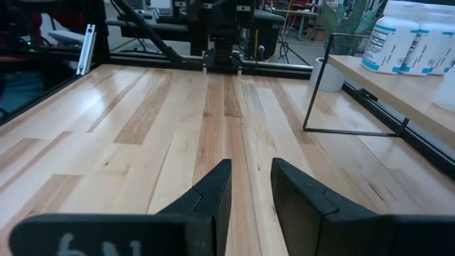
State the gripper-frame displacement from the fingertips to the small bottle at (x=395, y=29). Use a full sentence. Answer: Along the gripper's own axes, the small bottle at (x=395, y=29) is offset from the fingertips by 7.5 inches right, 2.9 inches up and 8.3 inches forward.
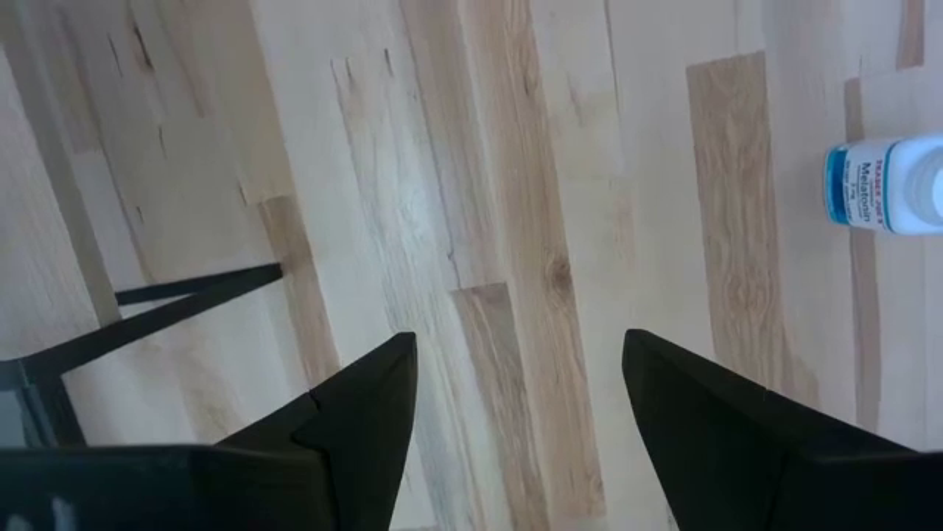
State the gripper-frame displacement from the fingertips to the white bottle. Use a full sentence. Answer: Along the gripper's own axes, the white bottle is offset from the fingertips by 8.0 inches right, 0.8 inches up and 6.1 inches forward.
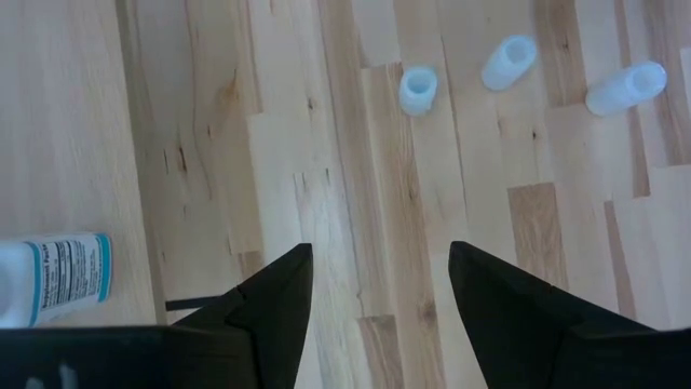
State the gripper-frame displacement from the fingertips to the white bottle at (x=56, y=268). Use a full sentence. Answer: Along the gripper's own axes, the white bottle at (x=56, y=268) is offset from the fingertips by 7.2 inches left, 2.1 inches down and 3.1 inches forward.
